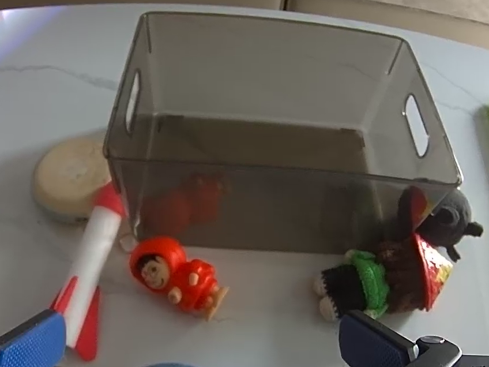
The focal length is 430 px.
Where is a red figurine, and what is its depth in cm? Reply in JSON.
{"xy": [158, 263], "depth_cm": 37.4}
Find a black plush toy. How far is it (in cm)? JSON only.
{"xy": [450, 221], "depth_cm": 37.6}
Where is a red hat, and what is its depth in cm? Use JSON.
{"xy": [437, 266], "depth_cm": 35.8}
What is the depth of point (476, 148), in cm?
52.2
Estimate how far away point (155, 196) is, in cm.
36.1
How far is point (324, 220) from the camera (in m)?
0.376
